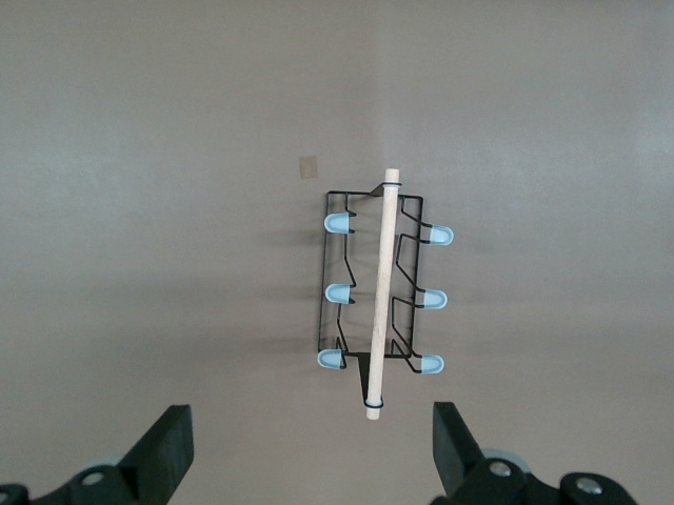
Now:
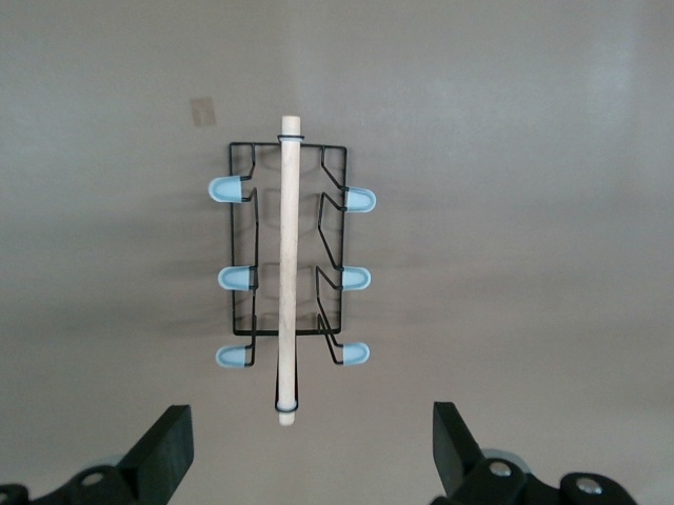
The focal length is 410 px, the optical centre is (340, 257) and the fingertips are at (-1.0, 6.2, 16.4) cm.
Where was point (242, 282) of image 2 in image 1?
[344, 297]
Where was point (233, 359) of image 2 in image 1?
[331, 361]
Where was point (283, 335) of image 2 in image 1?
[376, 340]
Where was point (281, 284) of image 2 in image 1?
[377, 298]
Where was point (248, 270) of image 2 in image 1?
[348, 287]
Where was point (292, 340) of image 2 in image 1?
[382, 345]
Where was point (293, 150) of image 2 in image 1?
[393, 194]
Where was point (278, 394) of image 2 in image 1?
[367, 392]
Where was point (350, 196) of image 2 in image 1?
[432, 231]
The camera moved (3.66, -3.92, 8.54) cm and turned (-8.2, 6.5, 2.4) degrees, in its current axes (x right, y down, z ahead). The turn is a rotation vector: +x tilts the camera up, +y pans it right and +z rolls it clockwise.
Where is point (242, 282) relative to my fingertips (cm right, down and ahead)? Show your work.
Same point in image 1: (344, 297)
Lens distortion: small
Without the rotation = (344, 297) rotated by (8.2, -6.5, -2.4) degrees = (298, 239)
Parallax in x = 298 - 242 = 56 px
Pixels from centre = 298 - 340 = -42 px
Depth = (focal length * move right - pixels from centre * move ahead) / parallax = (410 * 3.66 - (-42) * 8.54) / 56 = (1500.6 - (-358.68)) / 56 = 1859.28 / 56 = 33.2 cm
Right of the camera = (x - centre x) * depth / focal length = (242 - 340) * 33.2 / 410 = -7.9 cm
Down from the camera = (y - centre y) * depth / focal length = (282 - 257) * 33.2 / 410 = 2.0 cm
From the fingertips = (right, down, depth) - fingertips = (-7.9, 2.0, 33.2) - (-1.0, 6.2, 16.4) = (-6.9, -4.2, 16.8) cm
If I closed now, would that point be between the fingertips? no
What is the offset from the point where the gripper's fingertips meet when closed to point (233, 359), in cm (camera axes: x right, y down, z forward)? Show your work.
Same point in image 1: (331, 361)
Lens distortion: small
Without the rotation = (331, 361) rotated by (8.2, -6.5, -2.4) degrees = (288, 302)
Parallax in y = 302 - 359 = -57 px
Pixels from centre = 302 - 257 = 45 px
Depth = (focal length * move down - pixels from centre * move ahead) / parallax = (410 * (-3.92) - 45 * 8.54) / (-57) = (-1607.2 - 384.3) / (-57) = -1991.5 / (-57) = 34.9 cm
Right of the camera = (x - centre x) * depth / focal length = (233 - 340) * 34.9 / 410 = -9.1 cm
Down from the camera = (y - centre y) * depth / focal length = (359 - 257) * 34.9 / 410 = 8.7 cm
From the fingertips = (right, down, depth) - fingertips = (-9.1, 8.7, 34.9) - (-1.0, 6.2, 16.4) = (-8.1, 2.5, 18.5) cm
If I closed now, would that point be between the fingertips? no
